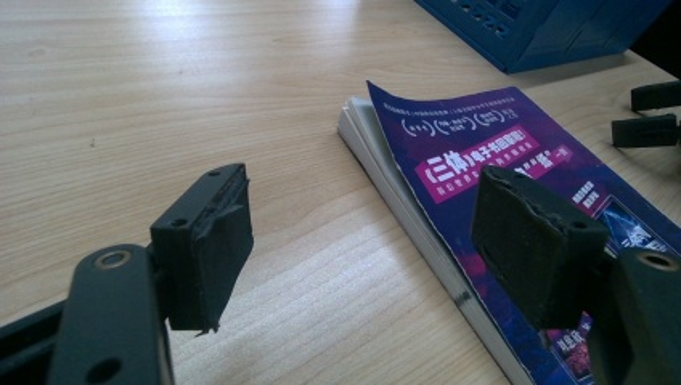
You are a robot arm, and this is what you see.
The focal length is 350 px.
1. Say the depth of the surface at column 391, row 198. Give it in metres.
0.19
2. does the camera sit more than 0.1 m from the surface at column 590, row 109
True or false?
True.
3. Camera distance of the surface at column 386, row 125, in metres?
0.20
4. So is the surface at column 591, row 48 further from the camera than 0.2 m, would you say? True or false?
True.
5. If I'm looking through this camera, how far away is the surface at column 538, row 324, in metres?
0.08
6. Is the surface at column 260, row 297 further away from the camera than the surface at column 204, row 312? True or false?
True.
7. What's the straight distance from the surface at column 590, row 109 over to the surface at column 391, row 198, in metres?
0.26
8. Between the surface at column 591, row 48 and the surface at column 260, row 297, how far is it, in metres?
0.45
